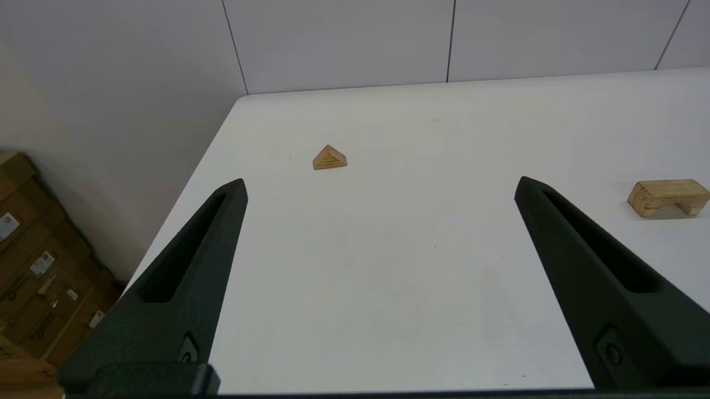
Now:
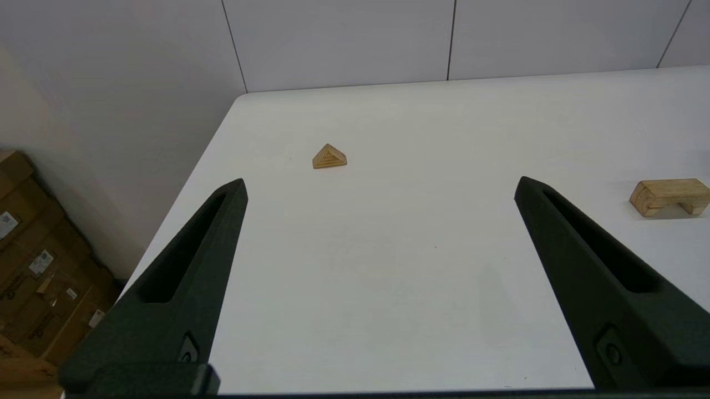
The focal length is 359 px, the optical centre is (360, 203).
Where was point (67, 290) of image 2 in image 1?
[68, 291]
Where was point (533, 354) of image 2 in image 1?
[532, 353]
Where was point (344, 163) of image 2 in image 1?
[344, 164]
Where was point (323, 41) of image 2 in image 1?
[323, 43]
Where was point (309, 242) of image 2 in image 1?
[309, 243]
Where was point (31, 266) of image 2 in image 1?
[32, 267]
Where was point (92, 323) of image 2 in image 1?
[92, 324]
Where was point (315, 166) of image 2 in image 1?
[315, 167]
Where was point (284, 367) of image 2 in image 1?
[285, 366]
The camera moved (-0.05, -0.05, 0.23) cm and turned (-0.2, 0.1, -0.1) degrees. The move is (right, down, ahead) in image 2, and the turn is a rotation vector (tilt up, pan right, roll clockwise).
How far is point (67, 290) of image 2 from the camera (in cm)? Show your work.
In image 1: (68, 291)
Lens distortion: small
Corrected for the turn = (68, 291) rotated by (0.2, -0.1, 0.1) degrees = (67, 289)
Disparity in y = 289 - 290 = -1 px, too small to triangulate
Estimated depth ≈ 101.3 cm
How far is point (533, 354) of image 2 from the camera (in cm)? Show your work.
In image 1: (532, 353)
Lens distortion: small
Corrected for the turn = (532, 353) rotated by (0.2, -0.1, 0.1) degrees = (531, 352)
Disparity in x = 531 - 533 = -2 px, too small to triangulate
Estimated depth ≈ 28.8 cm
